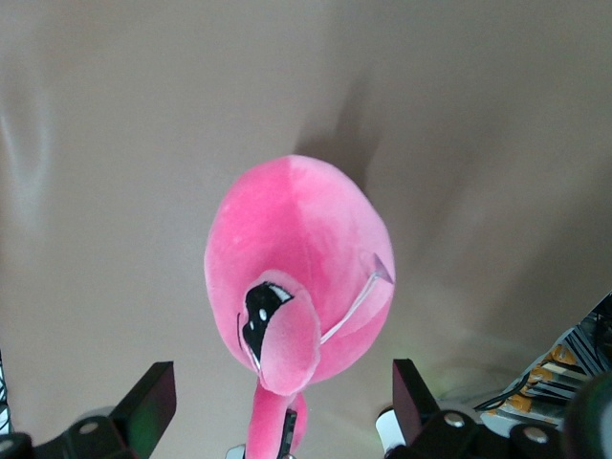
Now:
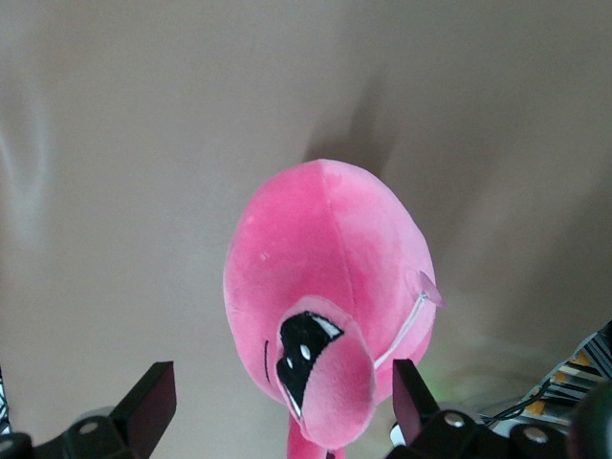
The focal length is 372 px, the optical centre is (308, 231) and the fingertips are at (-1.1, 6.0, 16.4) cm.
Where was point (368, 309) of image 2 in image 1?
[324, 284]
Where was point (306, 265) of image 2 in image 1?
[272, 246]
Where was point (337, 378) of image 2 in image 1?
[285, 332]
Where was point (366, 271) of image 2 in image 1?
[323, 251]
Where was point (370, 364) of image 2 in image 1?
[314, 323]
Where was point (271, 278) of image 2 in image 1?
[242, 258]
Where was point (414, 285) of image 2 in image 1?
[369, 265]
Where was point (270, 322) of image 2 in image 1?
[240, 296]
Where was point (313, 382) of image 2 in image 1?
[267, 338]
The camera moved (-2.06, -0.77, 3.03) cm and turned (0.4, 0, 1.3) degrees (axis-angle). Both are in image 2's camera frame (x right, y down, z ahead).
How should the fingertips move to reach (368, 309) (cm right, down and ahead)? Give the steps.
Same point in image 1: (324, 284)
Lens distortion: small
With the camera's turn undone = (324, 284) rotated by (-0.4, 0, -1.3) degrees = (325, 286)
Shift in x = 325 − 368 = -43 px
Pixels from centre = 325 − 308 = 17 px
Depth = (focal length × move right − pixels from centre × move ahead) ÷ shift = (372 × (-2.06) − 17 × 3.03) ÷ (-43) = (-766.32 − 51.51) ÷ (-43) = -817.83 ÷ (-43) = 19.0 cm
Right of the camera = (x − centre x) × depth ÷ focal length = (368 − 308) × 19.0 ÷ 372 = 3.1 cm
Down from the camera = (y − centre y) × depth ÷ focal length = (309 − 231) × 19.0 ÷ 372 = 4.0 cm
From the fingertips = (right, down, depth) − fingertips = (3.1, 4.0, 19.0) − (-1.1, 6.0, 16.4) = (4.2, -2.0, 2.6) cm
Between the fingers? no
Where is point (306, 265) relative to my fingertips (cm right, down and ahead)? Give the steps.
Same point in image 1: (272, 246)
Lens distortion: small
With the camera's turn undone = (272, 246) rotated by (-0.4, 0, -1.3) degrees = (272, 249)
Shift in x = 272 − 306 = -34 px
Pixels from centre = 272 − 308 = -36 px
Depth = (focal length × move right − pixels from centre × move ahead) ÷ shift = (372 × (-2.06) − (-36) × 3.03) ÷ (-34) = (-766.32 − (-109.08)) ÷ (-34) = -657.24 ÷ (-34) = 19.3 cm
Right of the camera = (x − centre x) × depth ÷ focal length = (306 − 308) × 19.3 ÷ 372 = -0.1 cm
Down from the camera = (y − centre y) × depth ÷ focal length = (265 − 231) × 19.3 ÷ 372 = 1.8 cm
From the fingertips = (right, down, depth) − fingertips = (-0.1, 1.8, 19.3) − (-1.1, 6.0, 16.4) = (1.0, -4.2, 2.9) cm
Between the fingers? no
